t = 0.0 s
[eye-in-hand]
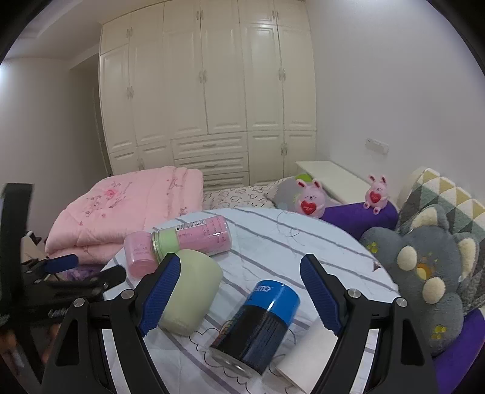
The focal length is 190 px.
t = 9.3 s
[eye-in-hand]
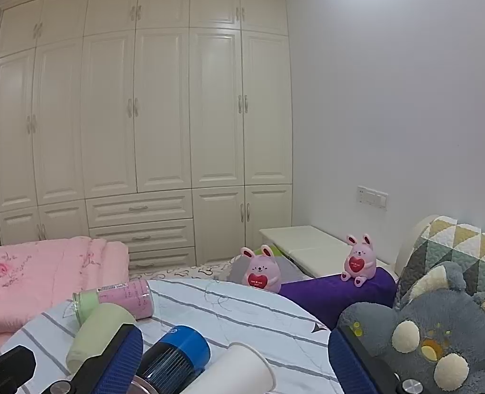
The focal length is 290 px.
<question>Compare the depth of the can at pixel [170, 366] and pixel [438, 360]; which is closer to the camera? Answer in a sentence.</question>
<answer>Of the can at pixel [170, 366] and pixel [438, 360], nearest the camera position is the can at pixel [170, 366].</answer>
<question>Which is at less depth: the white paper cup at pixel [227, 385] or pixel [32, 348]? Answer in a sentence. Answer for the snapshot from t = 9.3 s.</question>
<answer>Of the white paper cup at pixel [227, 385] and pixel [32, 348], nearest the camera position is the white paper cup at pixel [227, 385].</answer>
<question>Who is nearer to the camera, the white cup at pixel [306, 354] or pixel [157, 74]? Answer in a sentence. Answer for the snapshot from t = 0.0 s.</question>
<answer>Between the white cup at pixel [306, 354] and pixel [157, 74], the one more in the foreground is the white cup at pixel [306, 354].</answer>
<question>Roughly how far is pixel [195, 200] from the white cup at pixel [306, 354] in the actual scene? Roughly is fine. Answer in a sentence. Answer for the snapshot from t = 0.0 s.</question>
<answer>Pixel [195, 200] and the white cup at pixel [306, 354] are 1020 millimeters apart.</answer>
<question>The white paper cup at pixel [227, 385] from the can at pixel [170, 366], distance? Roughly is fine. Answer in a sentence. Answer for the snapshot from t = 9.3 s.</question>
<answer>The white paper cup at pixel [227, 385] and the can at pixel [170, 366] sit about 67 millimeters from each other.</answer>
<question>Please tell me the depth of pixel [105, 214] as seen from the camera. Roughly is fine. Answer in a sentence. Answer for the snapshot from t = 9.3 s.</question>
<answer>Along the camera's viewing axis, pixel [105, 214] is 1913 millimeters out.</answer>
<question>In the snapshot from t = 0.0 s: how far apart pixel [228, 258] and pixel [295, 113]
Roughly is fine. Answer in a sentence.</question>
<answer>The distance from pixel [228, 258] to pixel [295, 113] is 1864 millimeters.</answer>
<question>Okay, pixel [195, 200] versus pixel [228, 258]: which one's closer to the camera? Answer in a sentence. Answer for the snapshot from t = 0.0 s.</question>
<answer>Out of pixel [195, 200] and pixel [228, 258], closest to the camera is pixel [228, 258].</answer>
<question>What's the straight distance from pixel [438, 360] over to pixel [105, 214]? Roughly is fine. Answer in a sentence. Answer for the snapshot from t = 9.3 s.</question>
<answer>Measured point to point, pixel [438, 360] and pixel [105, 214] are 2037 millimeters apart.</answer>
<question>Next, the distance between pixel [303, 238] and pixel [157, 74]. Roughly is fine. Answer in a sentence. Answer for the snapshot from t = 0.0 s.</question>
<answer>The 3D distance between pixel [303, 238] and pixel [157, 74] comes to 1939 millimeters.</answer>
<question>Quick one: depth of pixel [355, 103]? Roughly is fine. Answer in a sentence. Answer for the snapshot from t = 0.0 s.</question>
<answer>Pixel [355, 103] has a depth from the camera of 1082 millimeters.</answer>
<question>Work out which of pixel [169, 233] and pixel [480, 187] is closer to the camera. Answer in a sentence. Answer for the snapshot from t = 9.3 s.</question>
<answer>Between pixel [169, 233] and pixel [480, 187], the one closer to the camera is pixel [480, 187].</answer>
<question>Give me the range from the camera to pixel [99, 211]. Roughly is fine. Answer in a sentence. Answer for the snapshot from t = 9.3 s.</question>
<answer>Pixel [99, 211] is at a depth of 1901 millimeters.</answer>
